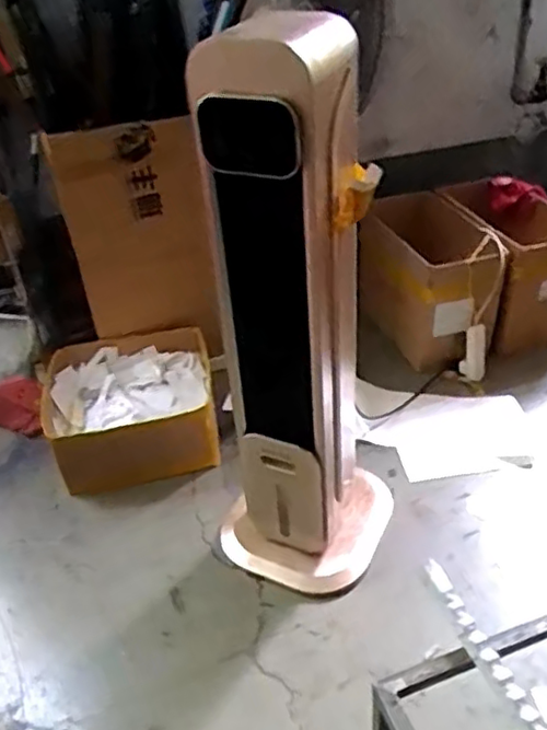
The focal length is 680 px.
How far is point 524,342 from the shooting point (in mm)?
2146

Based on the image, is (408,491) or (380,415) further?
(380,415)

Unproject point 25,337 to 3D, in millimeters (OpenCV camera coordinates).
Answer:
(-767, -84, 2095)

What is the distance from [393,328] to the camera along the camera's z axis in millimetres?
2048

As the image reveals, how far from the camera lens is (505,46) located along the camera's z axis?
6.912 ft

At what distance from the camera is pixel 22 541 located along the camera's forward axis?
5.550 ft

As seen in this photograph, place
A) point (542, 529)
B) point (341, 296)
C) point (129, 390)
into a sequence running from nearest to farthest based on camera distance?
point (341, 296)
point (542, 529)
point (129, 390)

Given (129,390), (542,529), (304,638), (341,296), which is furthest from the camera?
(129,390)

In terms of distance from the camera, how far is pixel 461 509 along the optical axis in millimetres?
1682

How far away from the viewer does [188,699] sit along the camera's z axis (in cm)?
136.0

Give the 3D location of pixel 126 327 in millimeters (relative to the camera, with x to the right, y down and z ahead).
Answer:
(-460, -116, 2123)

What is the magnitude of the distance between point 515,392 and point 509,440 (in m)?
0.23

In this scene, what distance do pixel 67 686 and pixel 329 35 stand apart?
1314 millimetres

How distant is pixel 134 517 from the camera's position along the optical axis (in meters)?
1.74

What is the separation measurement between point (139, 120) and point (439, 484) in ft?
3.92

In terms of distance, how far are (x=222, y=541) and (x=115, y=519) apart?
11.68 inches

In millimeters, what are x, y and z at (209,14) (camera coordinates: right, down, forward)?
(-166, -905, 1761)

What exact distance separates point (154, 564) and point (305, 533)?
14.68 inches

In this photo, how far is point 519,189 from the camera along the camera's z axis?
7.009 ft

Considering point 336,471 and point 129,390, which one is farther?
point 129,390

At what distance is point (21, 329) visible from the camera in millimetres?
2079

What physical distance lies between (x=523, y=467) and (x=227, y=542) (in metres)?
0.78
